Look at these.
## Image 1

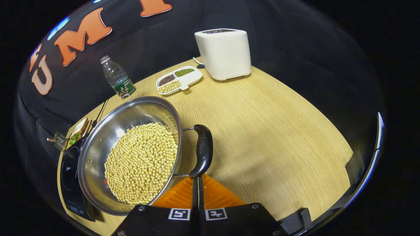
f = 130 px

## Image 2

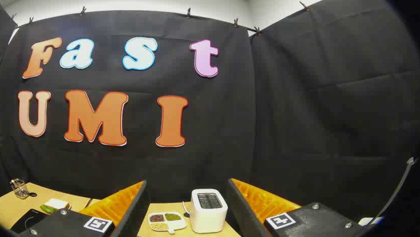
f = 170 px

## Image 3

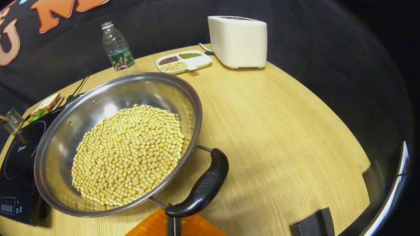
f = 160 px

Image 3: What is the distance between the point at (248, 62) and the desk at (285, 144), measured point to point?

The distance of the point at (248, 62) from the desk at (285, 144) is about 9.9in.

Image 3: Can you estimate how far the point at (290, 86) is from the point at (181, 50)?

The 3D distance between the point at (181, 50) and the point at (290, 86) comes to 16.4in.

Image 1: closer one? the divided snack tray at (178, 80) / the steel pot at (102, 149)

Comparing the divided snack tray at (178, 80) and the steel pot at (102, 149), the smaller distance from the camera belongs to the steel pot.

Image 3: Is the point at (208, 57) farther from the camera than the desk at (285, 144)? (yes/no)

yes

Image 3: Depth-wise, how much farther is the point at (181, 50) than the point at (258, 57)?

Relative to the point at (258, 57), the point at (181, 50) is further back by 7.7in.

